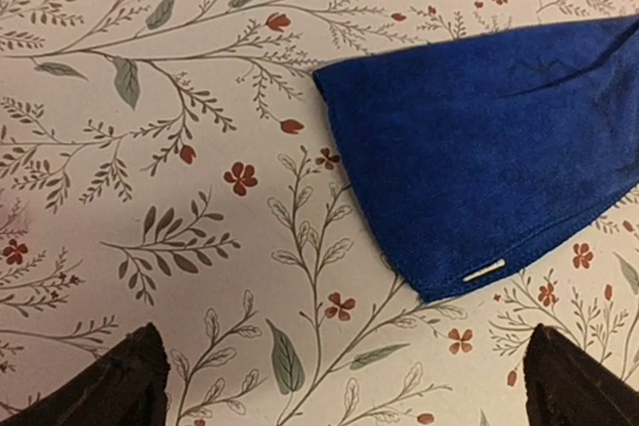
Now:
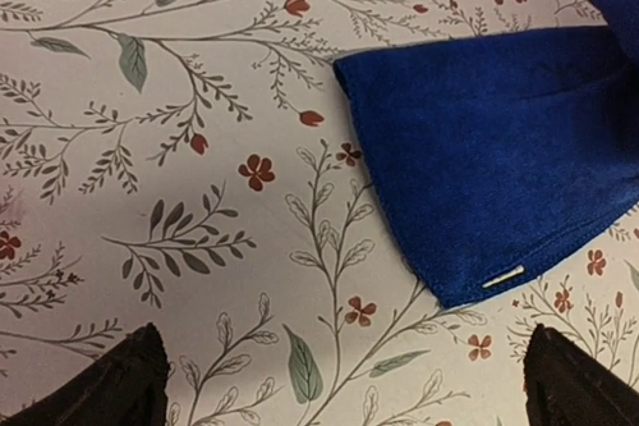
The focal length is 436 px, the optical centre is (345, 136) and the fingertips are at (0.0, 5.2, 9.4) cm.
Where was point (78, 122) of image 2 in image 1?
[78, 138]
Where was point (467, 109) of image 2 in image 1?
[444, 110]
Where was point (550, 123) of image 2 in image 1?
[531, 119]
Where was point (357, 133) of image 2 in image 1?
[335, 138]
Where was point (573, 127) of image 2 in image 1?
[555, 122]
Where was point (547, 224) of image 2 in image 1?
[530, 218]
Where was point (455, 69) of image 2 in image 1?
[433, 73]
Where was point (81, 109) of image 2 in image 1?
[80, 126]
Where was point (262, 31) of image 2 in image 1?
[245, 47]
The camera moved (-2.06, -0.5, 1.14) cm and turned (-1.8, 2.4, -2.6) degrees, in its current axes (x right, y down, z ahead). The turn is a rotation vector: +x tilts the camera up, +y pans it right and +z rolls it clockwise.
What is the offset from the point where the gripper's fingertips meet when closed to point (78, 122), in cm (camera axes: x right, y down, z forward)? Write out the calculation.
In image 1: (78, 138)
Lens distortion: too large to triangulate
Estimated depth ≈ 18.9 cm
Right of the camera ≈ -13.2 cm
Down from the camera ≈ -0.7 cm
From the fingertips = (right, down, depth) - fingertips = (-13.2, -0.7, 18.9) - (0.0, 5.2, 9.4) = (-13.2, -5.9, 9.5) cm
Is that point where the fingertips would close? no
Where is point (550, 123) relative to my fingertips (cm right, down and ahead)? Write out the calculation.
In image 1: (531, 119)
Lens distortion: too large to triangulate
Estimated depth ≈ 24.4 cm
Right of the camera ≈ 12.4 cm
Down from the camera ≈ -0.8 cm
From the fingertips = (right, down, depth) - fingertips = (12.4, -0.8, 24.4) - (0.0, 5.2, 9.4) = (12.4, -6.0, 15.0) cm
Is that point where the fingertips would close? no
